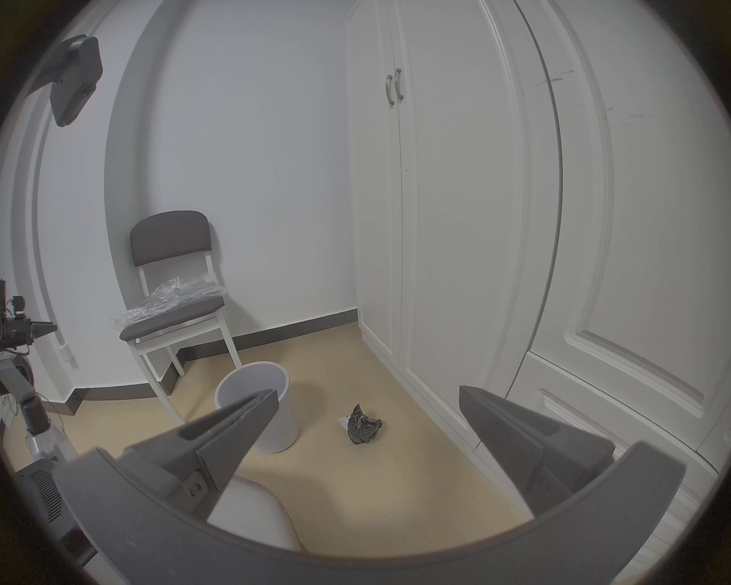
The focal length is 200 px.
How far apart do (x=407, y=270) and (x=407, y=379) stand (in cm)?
40.4

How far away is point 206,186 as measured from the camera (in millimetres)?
706

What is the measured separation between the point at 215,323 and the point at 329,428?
0.539m

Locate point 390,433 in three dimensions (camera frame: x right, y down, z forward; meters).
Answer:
(0.084, 0.472, 0.579)

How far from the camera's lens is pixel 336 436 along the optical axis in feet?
1.880

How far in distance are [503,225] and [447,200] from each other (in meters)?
0.140

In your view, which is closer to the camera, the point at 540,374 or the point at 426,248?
the point at 540,374

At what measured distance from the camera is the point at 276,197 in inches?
34.54

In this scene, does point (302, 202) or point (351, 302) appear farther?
point (351, 302)

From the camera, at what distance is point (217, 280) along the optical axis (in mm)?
869

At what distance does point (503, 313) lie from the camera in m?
0.318

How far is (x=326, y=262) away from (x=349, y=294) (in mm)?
258

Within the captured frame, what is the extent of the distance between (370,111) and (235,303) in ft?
3.530

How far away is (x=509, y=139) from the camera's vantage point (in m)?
0.221

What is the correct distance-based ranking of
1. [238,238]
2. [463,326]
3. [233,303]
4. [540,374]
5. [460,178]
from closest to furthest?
[540,374], [460,178], [463,326], [238,238], [233,303]

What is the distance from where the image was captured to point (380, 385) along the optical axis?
0.790 meters

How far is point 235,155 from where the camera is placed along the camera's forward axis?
0.717 metres

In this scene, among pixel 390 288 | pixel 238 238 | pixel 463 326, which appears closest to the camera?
pixel 463 326

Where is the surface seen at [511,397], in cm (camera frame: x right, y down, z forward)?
(29.1, 20.6, 30.6)

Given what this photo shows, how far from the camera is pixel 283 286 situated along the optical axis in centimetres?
104.0

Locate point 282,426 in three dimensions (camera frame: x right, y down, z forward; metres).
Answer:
(-0.241, 0.386, 0.479)

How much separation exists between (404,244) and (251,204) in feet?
2.579

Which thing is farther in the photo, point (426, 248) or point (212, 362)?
point (212, 362)
